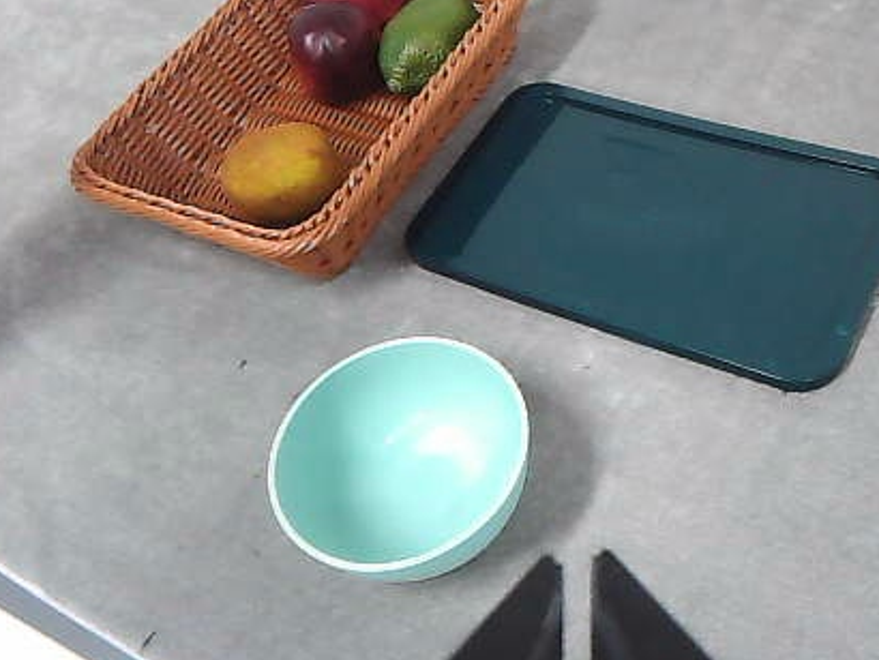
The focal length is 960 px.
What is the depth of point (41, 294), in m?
0.61
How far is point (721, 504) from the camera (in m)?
0.46
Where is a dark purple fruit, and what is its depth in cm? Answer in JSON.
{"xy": [335, 48], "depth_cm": 60.7}
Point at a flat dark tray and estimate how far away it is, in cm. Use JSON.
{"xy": [663, 230], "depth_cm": 55.6}
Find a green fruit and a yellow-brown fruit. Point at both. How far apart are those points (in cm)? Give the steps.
Green fruit: at (429, 37), depth ≈ 60.0 cm
Yellow-brown fruit: at (279, 170), depth ≈ 55.9 cm
Offset in the image plane ≈ 12.1 cm
Depth offset = 60.0 - 55.9 = 4.1 cm
Straight-line distance = √(offset in the image plane² + depth offset²) = √(12.1² + 4.1²) = 12.8 cm
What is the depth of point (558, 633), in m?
0.10
